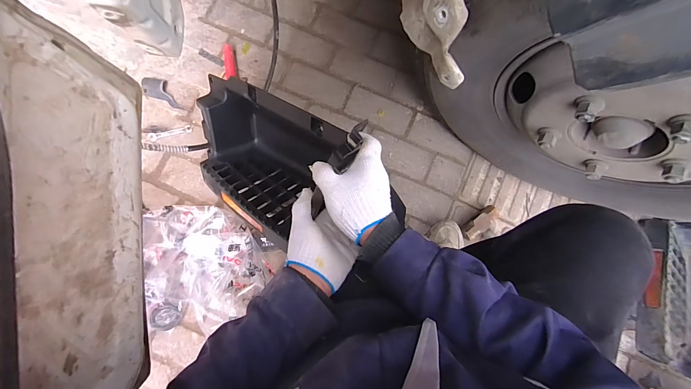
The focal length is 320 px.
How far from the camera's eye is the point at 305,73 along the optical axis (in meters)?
0.974

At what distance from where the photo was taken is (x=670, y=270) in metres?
0.803

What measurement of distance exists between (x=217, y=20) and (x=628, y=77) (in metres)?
1.052

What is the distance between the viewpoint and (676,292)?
805mm

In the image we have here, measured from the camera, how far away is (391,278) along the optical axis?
0.412m

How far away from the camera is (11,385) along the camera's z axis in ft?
0.556

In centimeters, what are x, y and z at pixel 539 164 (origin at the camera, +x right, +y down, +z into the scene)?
(46.8, -7.1, 78.4)

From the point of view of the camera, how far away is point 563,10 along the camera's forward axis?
25.2cm

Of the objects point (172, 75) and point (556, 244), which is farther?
point (172, 75)

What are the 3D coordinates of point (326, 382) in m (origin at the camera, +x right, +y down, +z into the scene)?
(-0.015, 0.145, 0.250)

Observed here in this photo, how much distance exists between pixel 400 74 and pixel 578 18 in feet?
2.518

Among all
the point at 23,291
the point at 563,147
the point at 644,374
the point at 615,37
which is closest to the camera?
the point at 23,291

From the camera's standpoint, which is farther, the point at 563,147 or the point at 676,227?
the point at 676,227

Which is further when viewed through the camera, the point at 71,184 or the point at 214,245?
the point at 214,245

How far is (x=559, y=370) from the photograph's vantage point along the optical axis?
0.312 metres

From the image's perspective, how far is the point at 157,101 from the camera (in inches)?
37.45

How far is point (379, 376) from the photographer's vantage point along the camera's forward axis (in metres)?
0.264

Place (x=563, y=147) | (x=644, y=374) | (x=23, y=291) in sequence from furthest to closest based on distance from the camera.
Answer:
(x=644, y=374) → (x=563, y=147) → (x=23, y=291)

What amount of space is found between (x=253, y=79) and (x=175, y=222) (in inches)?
18.38

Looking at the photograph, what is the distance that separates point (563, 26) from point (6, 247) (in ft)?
1.322

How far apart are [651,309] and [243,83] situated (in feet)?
3.517

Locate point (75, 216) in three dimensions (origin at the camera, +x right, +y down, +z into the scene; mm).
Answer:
(-222, 18, 265)

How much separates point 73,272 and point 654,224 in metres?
1.210
